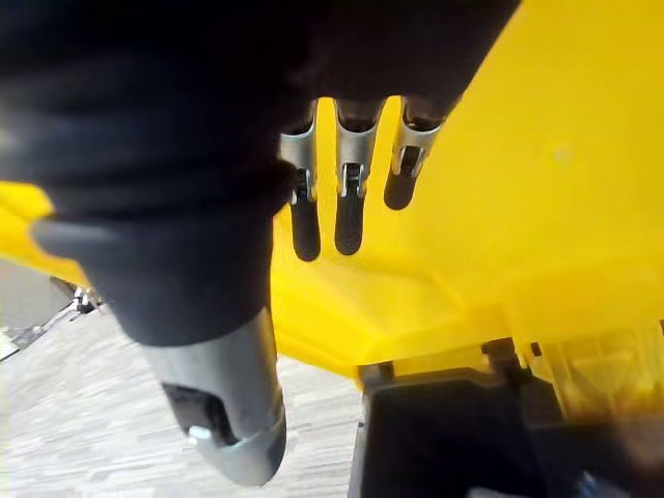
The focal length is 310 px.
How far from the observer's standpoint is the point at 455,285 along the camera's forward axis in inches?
8.19

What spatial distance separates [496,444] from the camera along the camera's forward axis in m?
0.21

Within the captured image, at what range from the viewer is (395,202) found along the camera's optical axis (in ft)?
0.46

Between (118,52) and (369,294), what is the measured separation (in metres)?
0.20

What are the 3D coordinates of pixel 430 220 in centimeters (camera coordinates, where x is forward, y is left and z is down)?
(18.2, -6.2, -2.3)

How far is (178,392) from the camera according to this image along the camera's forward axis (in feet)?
0.22

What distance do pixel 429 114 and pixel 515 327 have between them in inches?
7.21

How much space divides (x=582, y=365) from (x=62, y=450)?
6.533ft

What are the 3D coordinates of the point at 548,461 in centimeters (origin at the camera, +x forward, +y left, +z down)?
(18.6, -13.6, 12.1)

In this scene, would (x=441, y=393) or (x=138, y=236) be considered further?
(x=441, y=393)

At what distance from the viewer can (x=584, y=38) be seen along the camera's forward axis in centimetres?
12.5

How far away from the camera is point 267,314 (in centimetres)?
7.0

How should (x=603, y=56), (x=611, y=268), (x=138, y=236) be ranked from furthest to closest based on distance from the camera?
(x=611, y=268), (x=603, y=56), (x=138, y=236)

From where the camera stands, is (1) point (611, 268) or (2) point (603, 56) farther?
(1) point (611, 268)

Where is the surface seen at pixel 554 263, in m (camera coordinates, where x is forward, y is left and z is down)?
(0.191, -0.142, 0.002)

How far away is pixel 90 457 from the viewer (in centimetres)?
127.2

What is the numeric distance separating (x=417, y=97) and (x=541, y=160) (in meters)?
0.11

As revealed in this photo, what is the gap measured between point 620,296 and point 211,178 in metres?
0.24

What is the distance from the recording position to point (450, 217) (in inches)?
7.02

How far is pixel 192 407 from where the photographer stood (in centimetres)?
6.9

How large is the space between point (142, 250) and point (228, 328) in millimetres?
22

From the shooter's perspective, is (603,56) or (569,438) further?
(569,438)

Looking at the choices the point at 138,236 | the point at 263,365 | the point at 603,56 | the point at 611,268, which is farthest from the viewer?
the point at 611,268
